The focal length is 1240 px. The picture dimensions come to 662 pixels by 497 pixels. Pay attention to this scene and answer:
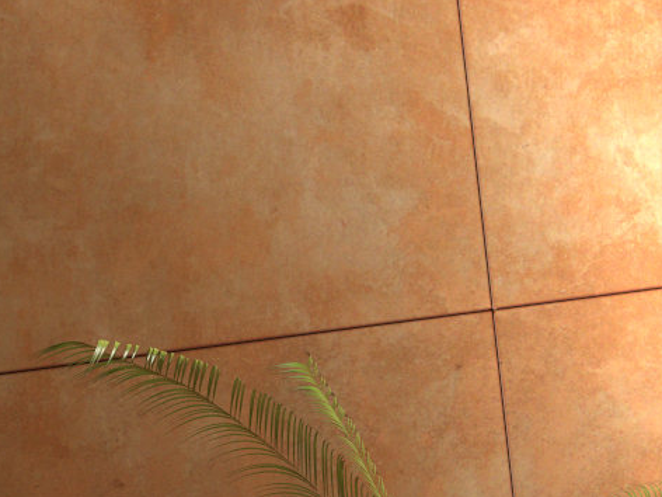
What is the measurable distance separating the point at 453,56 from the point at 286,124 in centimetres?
38

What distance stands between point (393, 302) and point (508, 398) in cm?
31

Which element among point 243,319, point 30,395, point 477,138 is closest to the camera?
point 30,395

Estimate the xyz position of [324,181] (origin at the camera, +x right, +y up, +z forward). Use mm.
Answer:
(-13, 127, 2376)

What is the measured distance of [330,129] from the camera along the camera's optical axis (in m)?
2.38

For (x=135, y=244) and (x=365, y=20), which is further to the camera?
(x=365, y=20)

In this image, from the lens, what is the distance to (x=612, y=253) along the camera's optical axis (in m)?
2.59

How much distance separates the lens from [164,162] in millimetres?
2265

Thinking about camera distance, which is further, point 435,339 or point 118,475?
point 435,339

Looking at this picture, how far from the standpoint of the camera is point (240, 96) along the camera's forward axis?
2318 mm

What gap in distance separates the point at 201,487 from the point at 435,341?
54cm

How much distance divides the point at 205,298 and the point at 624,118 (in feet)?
3.17

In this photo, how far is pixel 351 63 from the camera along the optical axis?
7.87 ft

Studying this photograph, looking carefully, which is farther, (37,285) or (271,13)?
(271,13)

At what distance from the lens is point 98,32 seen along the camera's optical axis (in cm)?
223

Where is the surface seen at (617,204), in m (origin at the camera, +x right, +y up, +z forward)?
(0.59, 0.09, 2.60)

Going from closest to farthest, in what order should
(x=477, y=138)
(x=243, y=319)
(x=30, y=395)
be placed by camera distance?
(x=30, y=395)
(x=243, y=319)
(x=477, y=138)

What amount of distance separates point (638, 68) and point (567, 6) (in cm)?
20

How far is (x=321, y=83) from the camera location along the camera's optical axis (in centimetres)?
238

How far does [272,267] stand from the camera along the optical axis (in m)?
2.33

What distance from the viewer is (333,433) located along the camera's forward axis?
237 cm

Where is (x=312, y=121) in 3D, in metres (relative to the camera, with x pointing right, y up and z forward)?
(-0.04, 0.24, 2.37)

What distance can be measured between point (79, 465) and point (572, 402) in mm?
997
